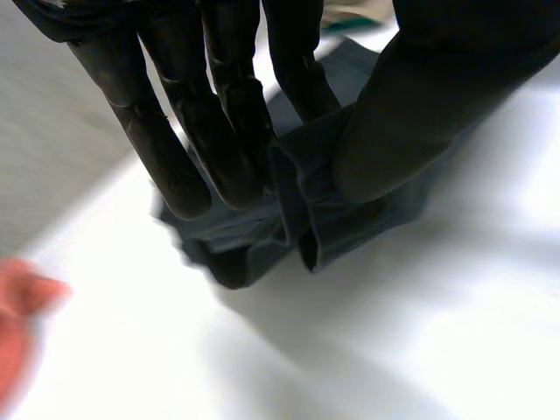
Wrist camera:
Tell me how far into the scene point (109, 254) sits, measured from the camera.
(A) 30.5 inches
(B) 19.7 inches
B
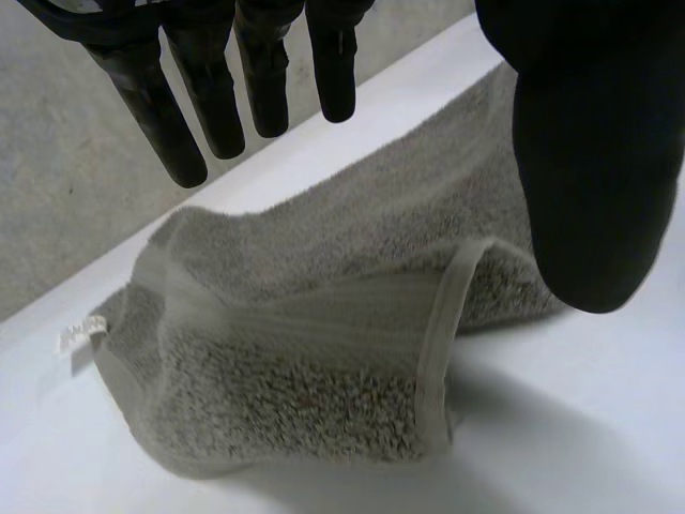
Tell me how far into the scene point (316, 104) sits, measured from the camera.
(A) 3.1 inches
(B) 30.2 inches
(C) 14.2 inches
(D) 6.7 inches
B
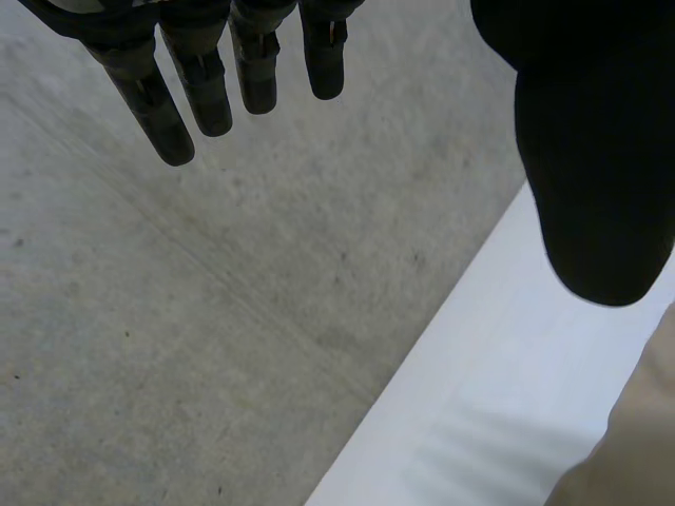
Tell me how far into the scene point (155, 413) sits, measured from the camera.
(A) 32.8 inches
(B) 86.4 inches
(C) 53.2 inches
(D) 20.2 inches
D
